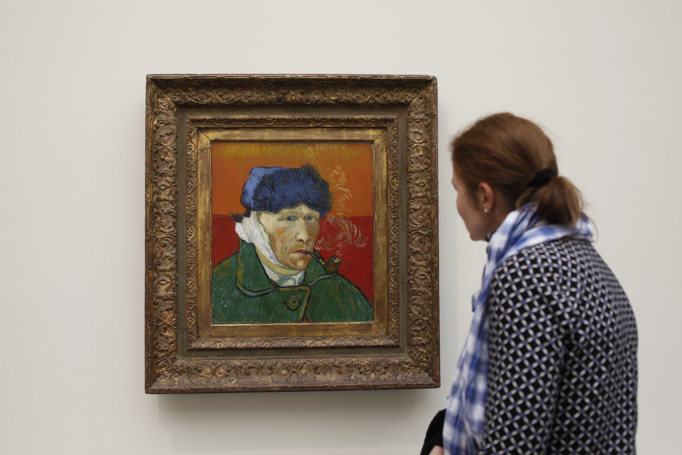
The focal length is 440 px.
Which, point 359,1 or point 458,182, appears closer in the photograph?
point 458,182

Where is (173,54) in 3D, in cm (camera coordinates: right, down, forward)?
(-62, -64, 162)

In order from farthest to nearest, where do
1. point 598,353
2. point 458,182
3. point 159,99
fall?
point 159,99, point 458,182, point 598,353

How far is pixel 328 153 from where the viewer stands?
1.60m

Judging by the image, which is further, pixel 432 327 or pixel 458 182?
pixel 432 327

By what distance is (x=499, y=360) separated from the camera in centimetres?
79

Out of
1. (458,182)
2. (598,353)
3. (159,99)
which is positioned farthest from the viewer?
(159,99)

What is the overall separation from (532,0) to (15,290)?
2.21 meters

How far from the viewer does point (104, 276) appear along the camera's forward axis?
5.28 ft

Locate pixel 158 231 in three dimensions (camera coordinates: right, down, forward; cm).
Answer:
(-64, 1, 153)

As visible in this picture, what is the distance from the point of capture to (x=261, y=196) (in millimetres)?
1591

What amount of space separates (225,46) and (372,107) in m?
0.59

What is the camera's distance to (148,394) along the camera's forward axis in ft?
5.34

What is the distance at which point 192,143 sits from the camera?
1567 mm

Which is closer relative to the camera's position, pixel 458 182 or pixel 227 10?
pixel 458 182

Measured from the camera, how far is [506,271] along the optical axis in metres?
0.81

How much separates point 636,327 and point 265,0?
156 centimetres

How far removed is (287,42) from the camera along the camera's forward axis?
1630 millimetres

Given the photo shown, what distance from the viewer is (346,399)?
5.38ft

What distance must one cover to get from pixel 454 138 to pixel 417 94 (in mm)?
632

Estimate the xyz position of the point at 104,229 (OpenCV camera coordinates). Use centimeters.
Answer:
(-87, 1, 161)

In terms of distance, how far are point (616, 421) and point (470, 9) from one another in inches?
57.0

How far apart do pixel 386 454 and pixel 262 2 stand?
1746 millimetres
